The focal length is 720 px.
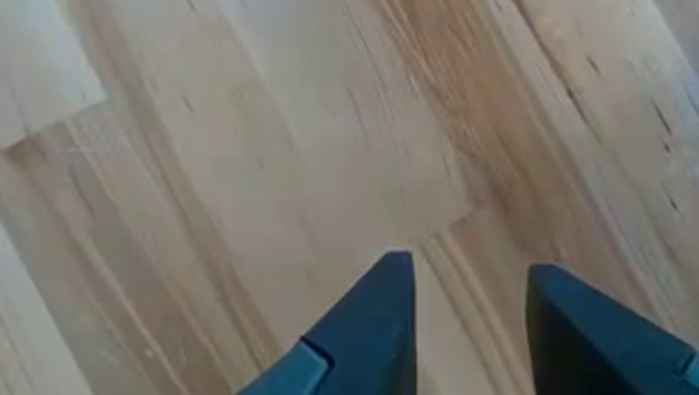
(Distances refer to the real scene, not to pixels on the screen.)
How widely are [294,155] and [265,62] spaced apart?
0.032 meters

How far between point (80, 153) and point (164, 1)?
55mm

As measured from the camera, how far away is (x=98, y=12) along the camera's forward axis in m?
0.231

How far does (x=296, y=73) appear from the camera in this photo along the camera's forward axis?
0.233m

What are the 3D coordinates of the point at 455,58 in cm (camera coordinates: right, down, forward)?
(3.6, -4.7, 23.6)

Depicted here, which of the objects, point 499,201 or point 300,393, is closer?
point 300,393

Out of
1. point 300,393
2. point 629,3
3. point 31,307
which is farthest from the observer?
point 629,3

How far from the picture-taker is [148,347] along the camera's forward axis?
0.729 feet

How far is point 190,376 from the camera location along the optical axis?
0.729ft

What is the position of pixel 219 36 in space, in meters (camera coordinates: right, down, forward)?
(-0.041, -0.052, 0.233)

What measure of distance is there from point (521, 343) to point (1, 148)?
172 mm

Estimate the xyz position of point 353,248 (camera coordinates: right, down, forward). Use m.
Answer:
(0.002, 0.016, 0.228)

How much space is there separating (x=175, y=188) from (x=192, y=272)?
2.6 cm

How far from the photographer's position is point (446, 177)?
232 millimetres

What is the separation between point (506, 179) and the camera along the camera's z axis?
0.765ft

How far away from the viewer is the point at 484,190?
23.2 centimetres

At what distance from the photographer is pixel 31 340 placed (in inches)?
8.69

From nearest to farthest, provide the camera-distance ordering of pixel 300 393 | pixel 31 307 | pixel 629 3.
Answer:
pixel 300 393 → pixel 31 307 → pixel 629 3

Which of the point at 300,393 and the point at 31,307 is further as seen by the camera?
the point at 31,307

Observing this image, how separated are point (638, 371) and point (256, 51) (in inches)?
7.30

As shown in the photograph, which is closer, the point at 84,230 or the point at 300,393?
the point at 300,393

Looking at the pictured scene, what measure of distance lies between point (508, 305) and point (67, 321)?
5.31 inches

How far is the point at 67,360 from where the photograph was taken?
0.221 m
